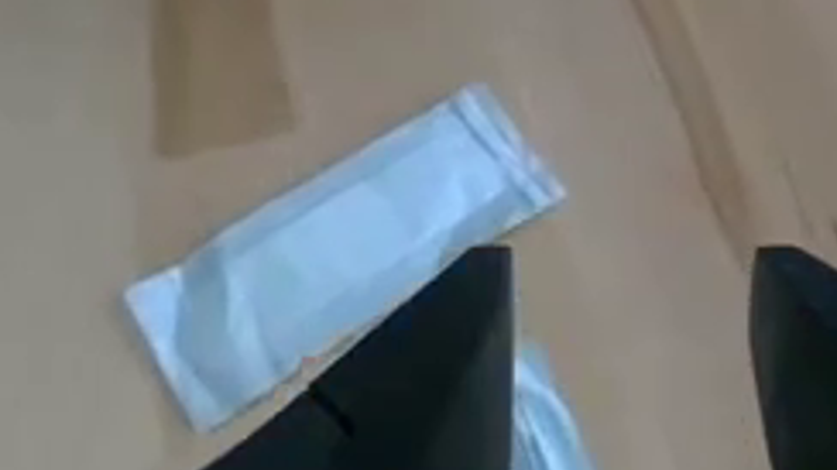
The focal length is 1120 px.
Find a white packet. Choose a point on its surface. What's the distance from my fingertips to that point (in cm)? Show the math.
Where the fingertips would meet: pixel (649, 286), depth ≈ 10.9 cm
White packet: pixel (303, 272), depth ≈ 22.8 cm
Ahead = object depth - fingertip depth = 22.8 - 10.9 = 11.9 cm
Right of the fingertips ≈ -5.9 cm
Down from the fingertips ≈ 1.8 cm
Distance = sqrt(ahead^2 + right^2 + down^2) = sqrt(11.9^2 + (-5.9)^2 + 1.8^2) = 13.4 cm
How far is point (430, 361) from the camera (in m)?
0.079
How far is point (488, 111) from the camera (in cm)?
25.0
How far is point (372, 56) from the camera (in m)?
0.255
